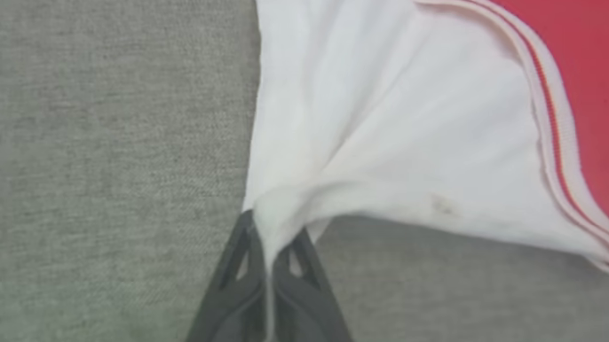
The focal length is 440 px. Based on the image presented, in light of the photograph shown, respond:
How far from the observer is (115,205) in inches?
4.55

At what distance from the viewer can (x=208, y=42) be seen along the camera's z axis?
14.7 cm

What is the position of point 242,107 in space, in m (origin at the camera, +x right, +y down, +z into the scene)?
(-0.020, -0.020, 0.137)

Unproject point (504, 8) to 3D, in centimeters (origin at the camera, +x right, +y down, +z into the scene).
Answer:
(7.9, -6.4, 17.6)

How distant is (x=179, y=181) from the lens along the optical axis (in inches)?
4.82

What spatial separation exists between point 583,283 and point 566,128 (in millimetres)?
56

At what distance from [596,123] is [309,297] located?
0.144m

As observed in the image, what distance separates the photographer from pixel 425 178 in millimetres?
136

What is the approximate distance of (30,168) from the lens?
4.57 inches

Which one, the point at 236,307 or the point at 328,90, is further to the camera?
the point at 328,90

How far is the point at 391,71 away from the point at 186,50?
0.069 meters

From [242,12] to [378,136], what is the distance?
6.7 centimetres

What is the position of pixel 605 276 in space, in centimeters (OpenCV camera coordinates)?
(9.5, 3.4, 13.7)

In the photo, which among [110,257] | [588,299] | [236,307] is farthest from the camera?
[588,299]

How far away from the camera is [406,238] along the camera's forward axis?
0.129 metres

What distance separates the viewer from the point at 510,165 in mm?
147

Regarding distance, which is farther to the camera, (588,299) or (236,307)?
(588,299)

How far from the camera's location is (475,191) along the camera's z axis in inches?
5.48

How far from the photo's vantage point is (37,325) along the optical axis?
100 millimetres

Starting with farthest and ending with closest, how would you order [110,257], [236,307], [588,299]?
[588,299]
[110,257]
[236,307]

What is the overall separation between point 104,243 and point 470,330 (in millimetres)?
103
